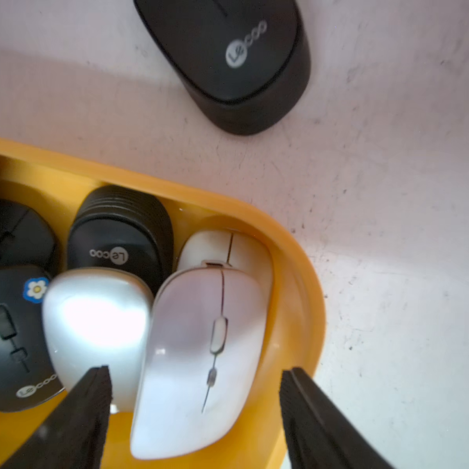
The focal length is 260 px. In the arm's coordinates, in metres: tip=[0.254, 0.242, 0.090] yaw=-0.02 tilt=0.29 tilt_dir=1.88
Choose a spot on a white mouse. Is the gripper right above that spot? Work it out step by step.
White mouse: at (204, 344)
Spot straight below the gripper: (210, 336)
Error right in the picture ≈ -0.003 m
Error up in the picture ≈ -0.004 m
Picture right, in the arm's axes = (cos(yaw), sin(yaw)) = (cos(-0.02), sin(-0.02)) = (1.000, -0.020)
Picture up, in the arm's axes = (-sin(yaw), cos(yaw)) = (0.020, 1.000)
Move = error right × picture right + error up × picture up = -0.003 × (1.000, -0.020) + (-0.004) × (0.020, 1.000) = (-0.003, -0.004) m
Target = tip + move = (0.254, 0.242) + (-0.003, -0.004) = (0.251, 0.238) m
Distance to move = √((-0.003)² + (-0.004)²) = 0.005 m
Lined up (within 0.02 m)? 0.005 < 0.02, so yes
